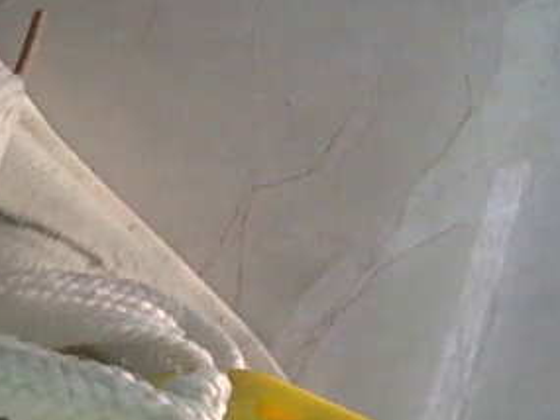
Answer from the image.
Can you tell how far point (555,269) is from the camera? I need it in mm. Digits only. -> 213
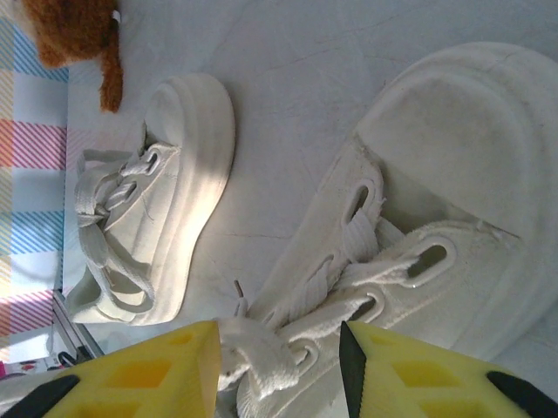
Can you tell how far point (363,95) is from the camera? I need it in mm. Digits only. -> 193
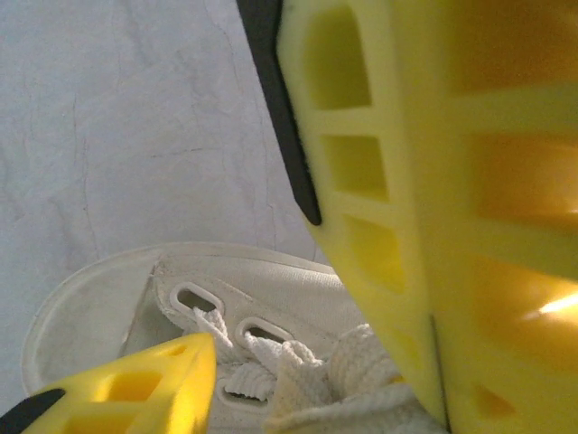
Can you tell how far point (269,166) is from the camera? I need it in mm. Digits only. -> 218
